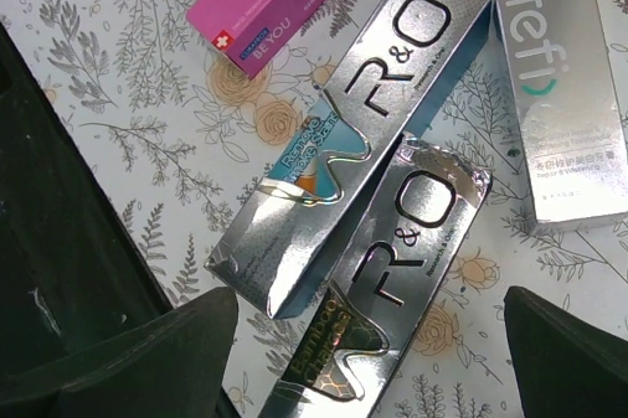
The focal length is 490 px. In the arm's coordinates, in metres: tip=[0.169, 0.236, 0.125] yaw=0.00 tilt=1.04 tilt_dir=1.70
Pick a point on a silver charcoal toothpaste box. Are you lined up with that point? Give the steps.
Silver charcoal toothpaste box: pixel (385, 280)
Going straight down, the gripper lands at: (403, 303)
Gap right in the image ~ -0.008 m
Gap up in the image ~ 0.010 m
Image right, in the arm's axes = (cos(yaw), sin(yaw)) = (cos(0.00), sin(0.00)) = (1.000, 0.000)
Image up, in the arm's axes = (-sin(yaw), cos(yaw)) = (0.000, 1.000)
Move = gap right * image right + gap up * image up = -0.008 * (1.000, 0.000) + 0.010 * (0.000, 1.000) = (-0.008, 0.010) m
Target = tip + move = (0.169, 0.236) + (-0.008, 0.010) = (0.161, 0.246) m
Distance to move = sqrt((-0.008)**2 + 0.010**2) = 0.013 m
Lined up (within 0.02 m)? 0.013 < 0.02, so yes
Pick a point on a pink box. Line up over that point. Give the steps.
Pink box: pixel (257, 4)
Going straight down, the gripper lands at: (403, 303)
Gap right in the image ~ -0.079 m
Gap up in the image ~ 0.158 m
Image right, in the arm's axes = (cos(yaw), sin(yaw)) = (cos(0.00), sin(0.00)) = (1.000, 0.000)
Image up, in the arm's axes = (-sin(yaw), cos(yaw)) = (0.000, 1.000)
Move = gap right * image right + gap up * image up = -0.079 * (1.000, 0.000) + 0.158 * (0.000, 1.000) = (-0.079, 0.158) m
Target = tip + move = (0.169, 0.236) + (-0.079, 0.158) = (0.090, 0.394) m
Distance to move = sqrt((-0.079)**2 + 0.158**2) = 0.177 m
Lined up to begin with (within 0.02 m)? 0.177 >= 0.02, so no
